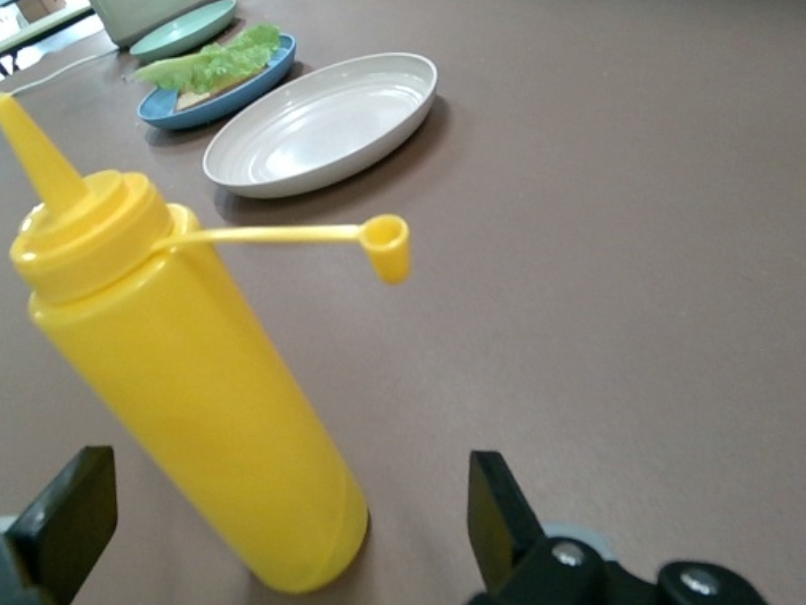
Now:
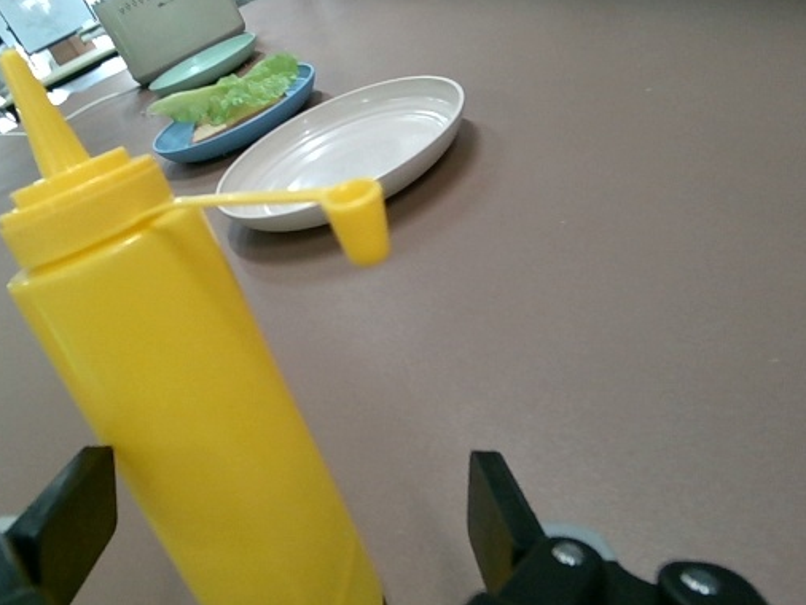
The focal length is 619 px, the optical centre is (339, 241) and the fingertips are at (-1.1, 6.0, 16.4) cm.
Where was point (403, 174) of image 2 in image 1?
[380, 146]
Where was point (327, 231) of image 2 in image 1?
[309, 200]
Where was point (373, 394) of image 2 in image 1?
[350, 342]
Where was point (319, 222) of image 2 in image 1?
[301, 189]
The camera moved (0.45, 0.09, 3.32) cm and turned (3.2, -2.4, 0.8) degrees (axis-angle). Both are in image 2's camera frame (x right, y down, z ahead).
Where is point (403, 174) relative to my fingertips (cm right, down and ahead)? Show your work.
In image 1: (380, 146)
Lens distortion: small
With the camera's turn undone = (380, 146) rotated by (-3.2, 2.4, -0.8) degrees = (405, 180)
Parallax in y = 180 - 174 = 6 px, too small to triangulate
Estimated depth: about 37.9 cm
Right of the camera = (x - centre x) * depth / focal length = (403 - 339) * 37.9 / 619 = 3.9 cm
Down from the camera = (y - centre y) * depth / focal length = (174 - 241) * 37.9 / 619 = -4.1 cm
From the fingertips = (right, down, depth) - fingertips = (3.9, -4.1, 37.9) - (-1.1, 6.0, 16.4) = (5.0, -10.1, 21.5) cm
Is that point where the fingertips would close? no
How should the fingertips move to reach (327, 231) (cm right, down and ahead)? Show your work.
In image 1: (309, 200)
Lens distortion: small
With the camera's turn undone = (309, 200) rotated by (-3.2, 2.4, -0.8) degrees = (335, 235)
Parallax in x = 335 - 327 = 8 px, too small to triangulate
Estimated depth: about 40.4 cm
Right of the camera = (x - centre x) * depth / focal length = (327 - 339) * 40.4 / 619 = -0.8 cm
Down from the camera = (y - centre y) * depth / focal length = (231 - 241) * 40.4 / 619 = -0.7 cm
From the fingertips = (right, down, depth) - fingertips = (-0.8, -0.7, 40.4) - (-1.1, 6.0, 16.4) = (0.3, -6.7, 24.0) cm
Is that point where the fingertips would close? no
